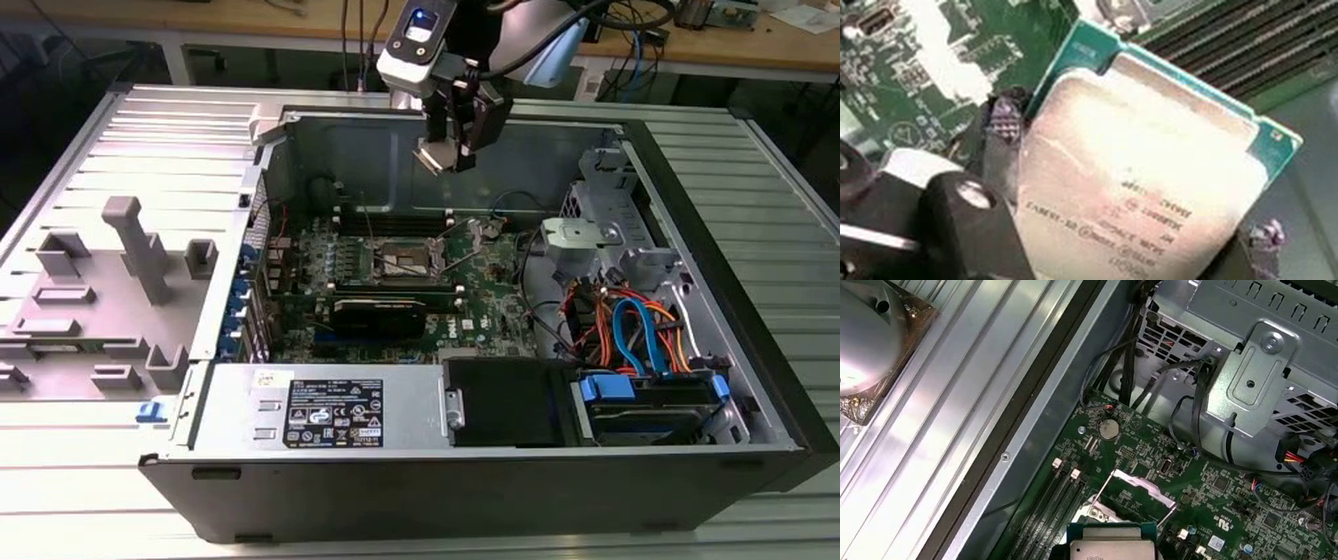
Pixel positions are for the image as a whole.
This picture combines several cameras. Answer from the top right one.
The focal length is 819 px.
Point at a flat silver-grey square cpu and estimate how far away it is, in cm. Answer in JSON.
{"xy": [1155, 196], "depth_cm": 14.7}
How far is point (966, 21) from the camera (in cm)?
28.8
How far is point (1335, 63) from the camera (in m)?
0.29
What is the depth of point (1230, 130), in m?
0.15
